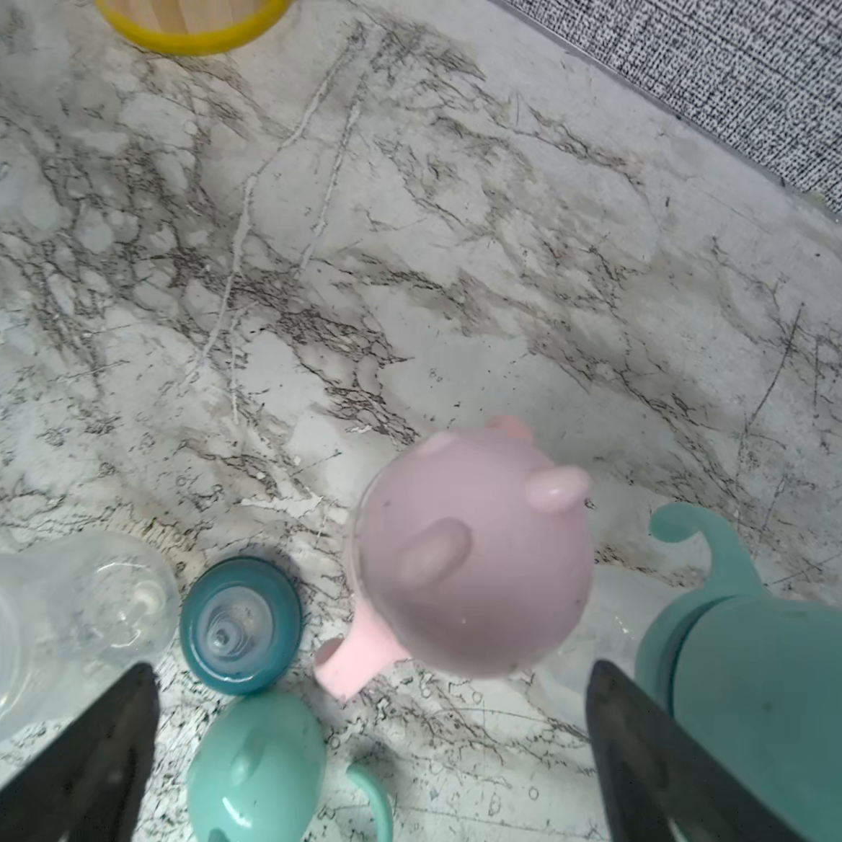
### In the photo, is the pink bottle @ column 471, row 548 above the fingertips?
yes

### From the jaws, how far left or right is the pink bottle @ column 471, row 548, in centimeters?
2.2 centimeters to the right

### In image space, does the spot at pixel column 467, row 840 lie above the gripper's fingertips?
no

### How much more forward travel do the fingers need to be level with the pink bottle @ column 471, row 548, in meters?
0.025 meters

